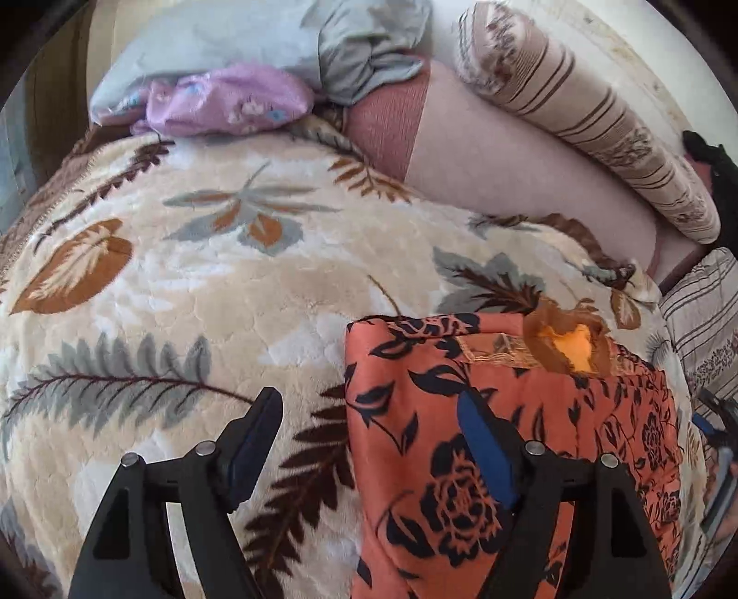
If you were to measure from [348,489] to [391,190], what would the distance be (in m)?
0.309

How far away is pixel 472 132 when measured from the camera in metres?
0.310

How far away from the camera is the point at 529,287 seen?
26.1 cm

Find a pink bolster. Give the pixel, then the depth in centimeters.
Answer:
[508, 161], 32.5 centimeters

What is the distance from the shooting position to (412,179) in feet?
1.169

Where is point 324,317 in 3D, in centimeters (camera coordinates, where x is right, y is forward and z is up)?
(-2.7, 17.5, -0.1)

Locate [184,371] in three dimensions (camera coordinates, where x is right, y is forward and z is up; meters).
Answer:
(-0.101, 0.130, -0.030)

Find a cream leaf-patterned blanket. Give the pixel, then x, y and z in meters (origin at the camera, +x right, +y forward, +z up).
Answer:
[185, 277], at (-0.127, 0.166, 0.027)

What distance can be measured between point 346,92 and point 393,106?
0.232 feet

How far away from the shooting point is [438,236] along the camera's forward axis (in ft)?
0.901

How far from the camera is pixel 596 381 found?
0.187m

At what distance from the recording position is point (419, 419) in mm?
143

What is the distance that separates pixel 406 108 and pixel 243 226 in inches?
10.76

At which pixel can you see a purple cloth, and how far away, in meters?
(222, 102), 0.218 meters

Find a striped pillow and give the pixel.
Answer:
[600,115]

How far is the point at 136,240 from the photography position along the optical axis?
17.5cm

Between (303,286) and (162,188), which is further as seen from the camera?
(162,188)

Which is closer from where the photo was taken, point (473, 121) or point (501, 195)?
point (473, 121)

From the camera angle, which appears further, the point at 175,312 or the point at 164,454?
the point at 175,312

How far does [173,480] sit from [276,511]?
2.58 inches

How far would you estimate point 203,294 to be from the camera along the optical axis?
161 mm
